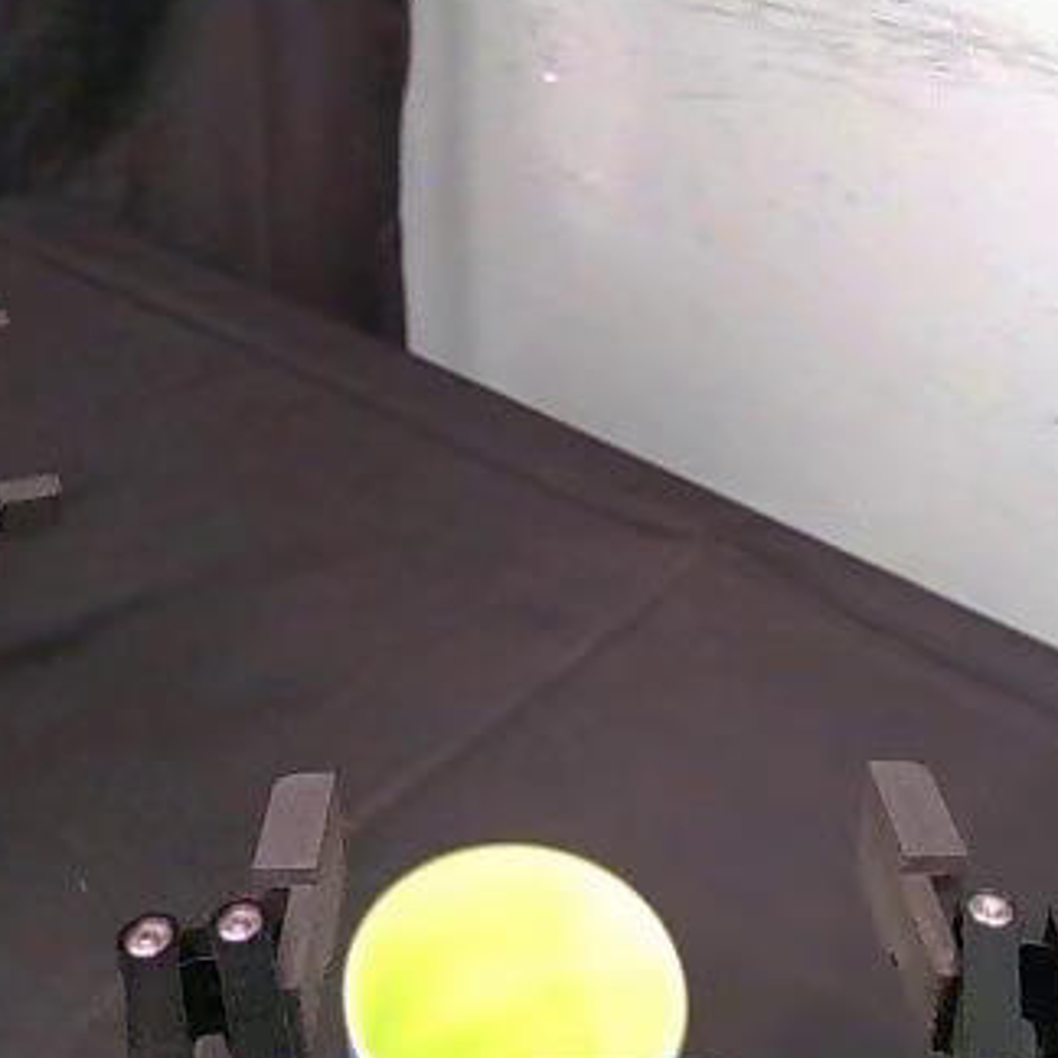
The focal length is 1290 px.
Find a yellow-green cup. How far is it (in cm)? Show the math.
Pixel: (511, 964)
Opposite edges: (345, 994), (670, 942)
Span in the image = √((670 - 345)² + (994 - 942)²) = 329 px
Real span ≈ 6.3 cm
Depth = focal length × real span / span in the image = 1290 × 6.3 / 329 = 24.7 cm
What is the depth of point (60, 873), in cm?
37.7
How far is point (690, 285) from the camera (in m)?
0.870
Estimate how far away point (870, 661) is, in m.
0.467
